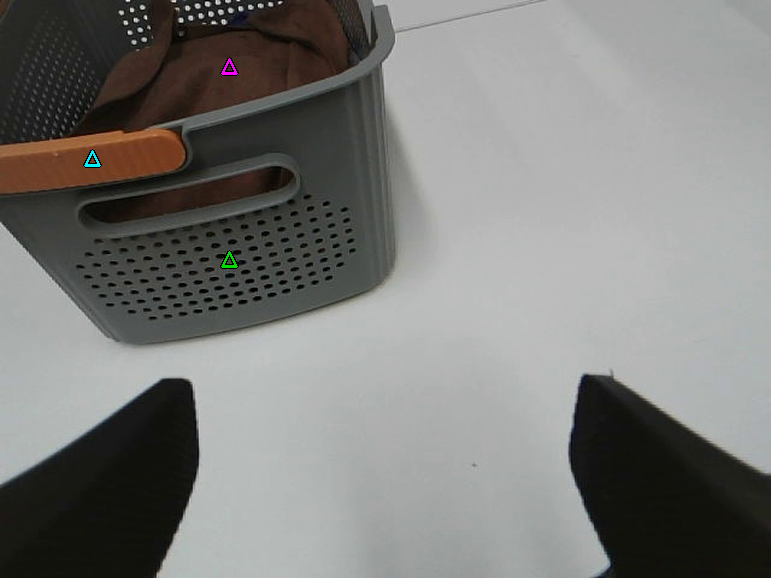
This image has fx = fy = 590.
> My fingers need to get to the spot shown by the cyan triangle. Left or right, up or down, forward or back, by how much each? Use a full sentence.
Getting the fingertips onto the spot shown by the cyan triangle requires moving 13.6 centimetres to the left, 1.8 centimetres up and 18.5 centimetres forward.
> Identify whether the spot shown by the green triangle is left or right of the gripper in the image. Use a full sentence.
The spot shown by the green triangle is positioned to the gripper's left.
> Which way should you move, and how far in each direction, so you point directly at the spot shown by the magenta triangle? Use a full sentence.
To face the spot shown by the magenta triangle head-on, the hand should translate 11.1 centimetres to the left and 5.1 centimetres up.
